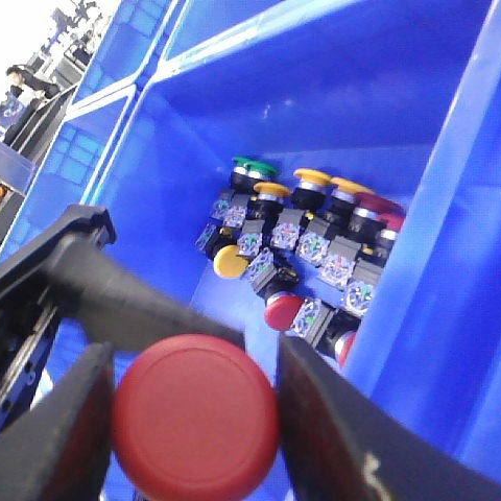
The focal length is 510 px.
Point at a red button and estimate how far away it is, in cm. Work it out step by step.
Pixel: (194, 419)
Opposite edges: (113, 417), (277, 417)
Apparent span = 277 - 113 = 164 px
Physical span ≈ 3.2 cm
Distance from the camera = focal length * physical span / apparent span = 510 * 3.2 / 164 = 10.0 cm
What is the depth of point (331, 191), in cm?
42.4
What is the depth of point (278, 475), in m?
0.171
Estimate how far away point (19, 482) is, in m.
0.066
